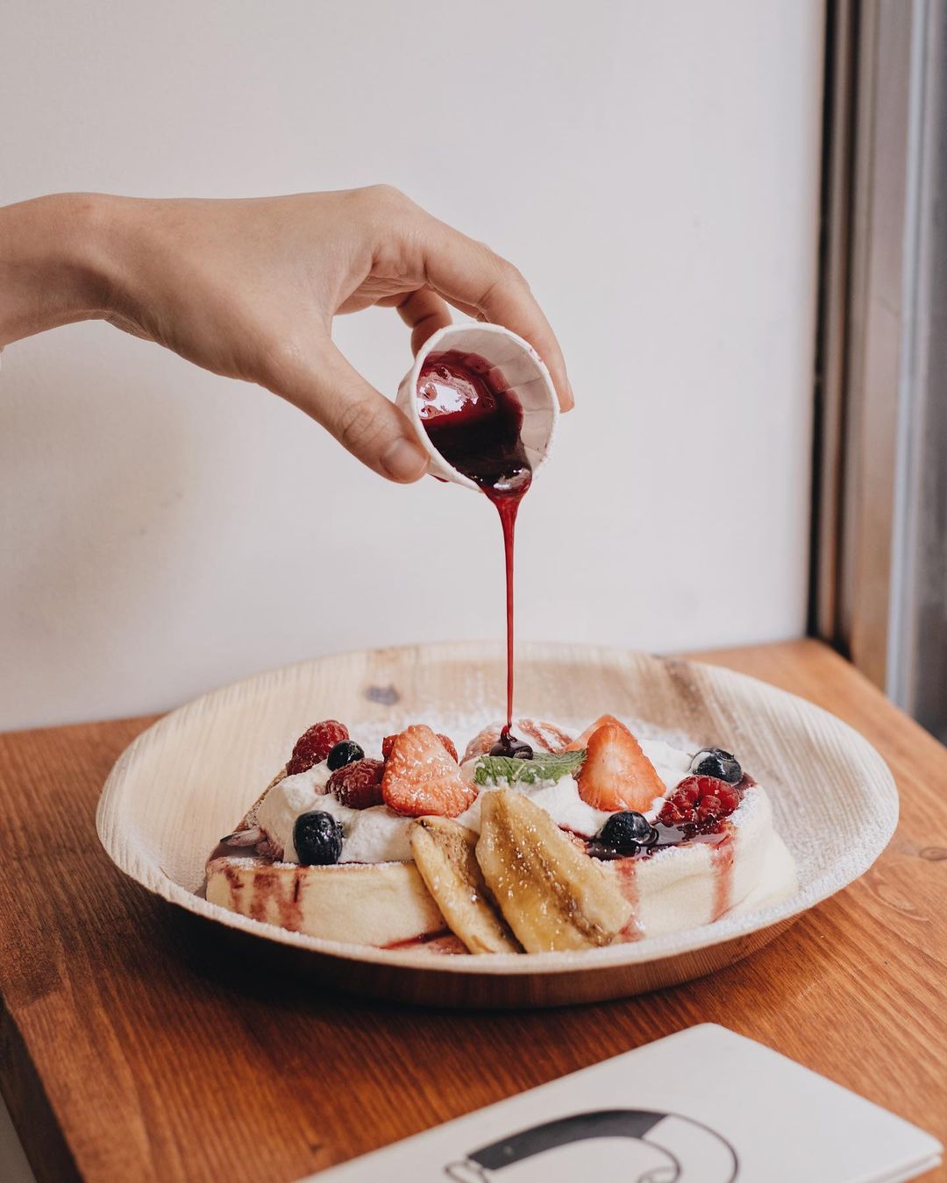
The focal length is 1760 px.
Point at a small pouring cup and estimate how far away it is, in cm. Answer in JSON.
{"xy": [514, 380], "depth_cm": 54.8}
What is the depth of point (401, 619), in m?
0.77
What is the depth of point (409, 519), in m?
0.75
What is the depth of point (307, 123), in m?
0.69
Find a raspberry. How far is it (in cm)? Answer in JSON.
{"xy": [700, 804], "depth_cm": 53.3}
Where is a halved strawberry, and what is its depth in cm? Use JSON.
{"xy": [423, 776], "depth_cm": 52.3}
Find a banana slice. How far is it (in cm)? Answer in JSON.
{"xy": [544, 879], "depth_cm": 48.9}
